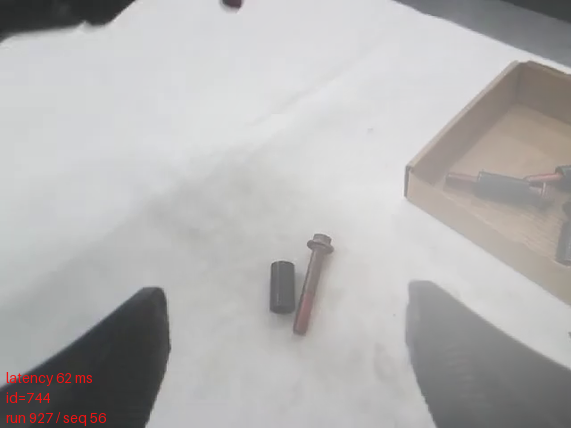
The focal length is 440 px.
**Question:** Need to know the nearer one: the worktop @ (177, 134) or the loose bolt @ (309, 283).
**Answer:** The loose bolt.

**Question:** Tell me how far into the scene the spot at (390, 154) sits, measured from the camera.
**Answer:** 0.383 m.

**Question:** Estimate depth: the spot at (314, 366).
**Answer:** 0.288 m.

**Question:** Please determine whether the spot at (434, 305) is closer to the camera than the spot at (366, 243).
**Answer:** Yes.

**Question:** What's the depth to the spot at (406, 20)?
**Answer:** 0.491 m.

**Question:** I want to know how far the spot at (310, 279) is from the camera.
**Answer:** 0.313 m.

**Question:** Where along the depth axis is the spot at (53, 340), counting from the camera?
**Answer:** 0.326 m.

